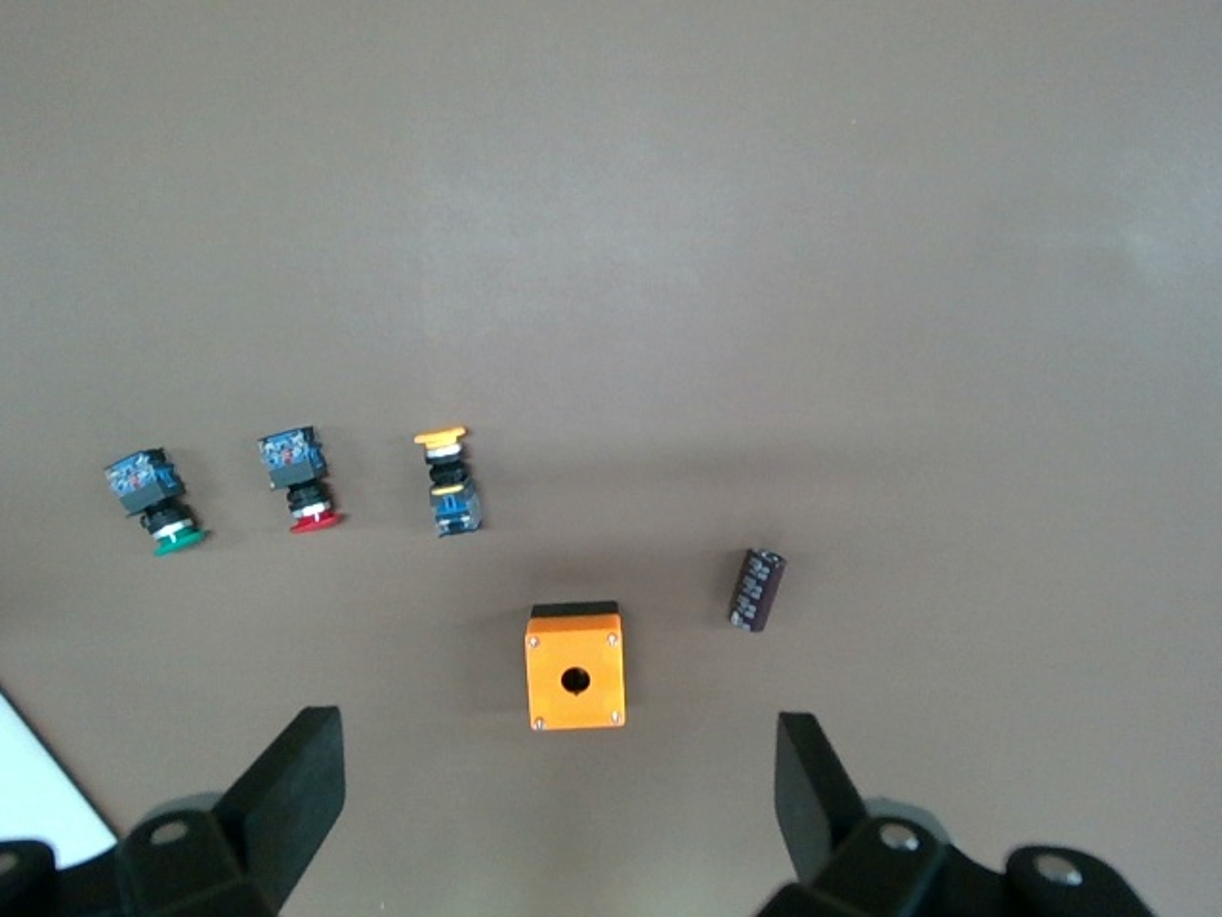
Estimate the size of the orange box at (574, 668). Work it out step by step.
True span ≈ 9.4 cm
Edge pixels: (571, 605), (578, 729)
Span in pixels = √((578 − 571)² + (729 − 605)²) = 124 px
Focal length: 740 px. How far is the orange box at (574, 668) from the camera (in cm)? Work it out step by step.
Depth = focal length × true span ÷ span in pixels = 740 × 9.4 ÷ 124 = 56.1 cm
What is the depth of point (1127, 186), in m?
0.564
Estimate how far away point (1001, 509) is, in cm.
60.6
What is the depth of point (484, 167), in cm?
54.7
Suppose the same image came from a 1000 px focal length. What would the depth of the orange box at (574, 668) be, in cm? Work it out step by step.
Depth = focal length × true span ÷ span in pixels = 1000 × 9.4 ÷ 124 = 75.8 cm
